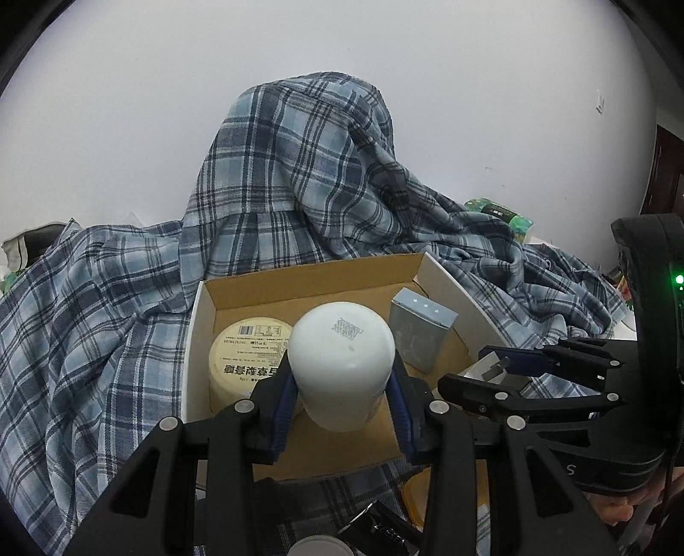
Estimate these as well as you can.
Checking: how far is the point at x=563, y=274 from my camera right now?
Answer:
33.4 cm
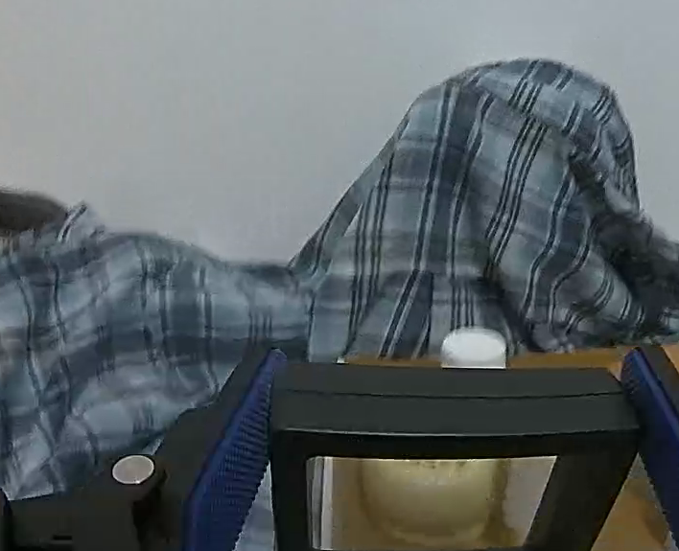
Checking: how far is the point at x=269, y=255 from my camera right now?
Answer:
55.9 cm
